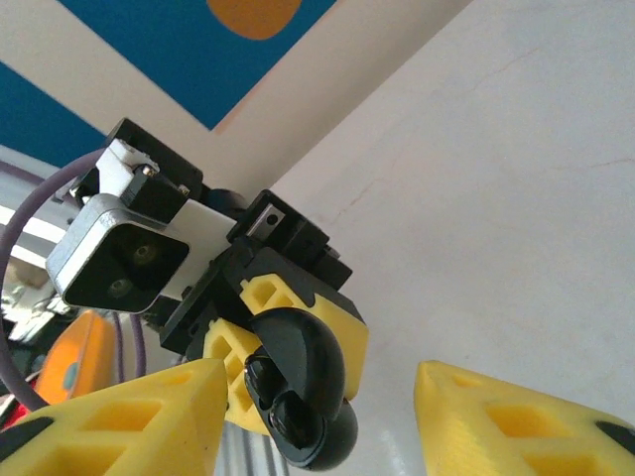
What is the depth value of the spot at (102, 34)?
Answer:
Somewhere near 56.6 cm.
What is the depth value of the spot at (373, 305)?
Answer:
Somewhere near 41.5 cm.
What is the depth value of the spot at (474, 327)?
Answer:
Somewhere near 33.2 cm.
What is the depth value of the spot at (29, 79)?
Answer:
Somewhere near 57.6 cm.
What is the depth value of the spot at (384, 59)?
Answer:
Somewhere near 69.9 cm.
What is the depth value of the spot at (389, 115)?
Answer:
Somewhere near 58.4 cm.
